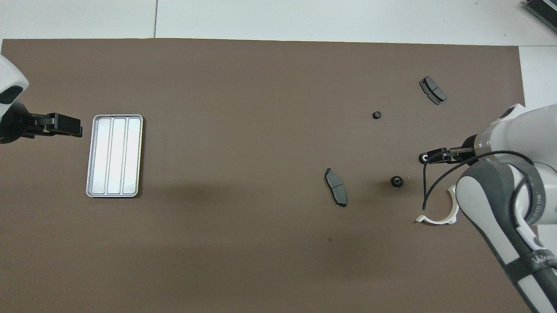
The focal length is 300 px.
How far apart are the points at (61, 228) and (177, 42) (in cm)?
64.0
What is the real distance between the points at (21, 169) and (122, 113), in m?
0.33
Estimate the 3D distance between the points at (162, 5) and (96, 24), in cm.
21.3
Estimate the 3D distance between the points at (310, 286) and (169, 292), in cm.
38.9
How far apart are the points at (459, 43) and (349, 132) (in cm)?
45.6
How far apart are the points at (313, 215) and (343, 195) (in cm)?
10.3
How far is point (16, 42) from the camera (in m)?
0.93
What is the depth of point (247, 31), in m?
0.94
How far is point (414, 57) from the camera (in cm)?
92.8
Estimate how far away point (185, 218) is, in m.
0.85
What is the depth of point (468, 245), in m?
0.85
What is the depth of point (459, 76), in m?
0.92
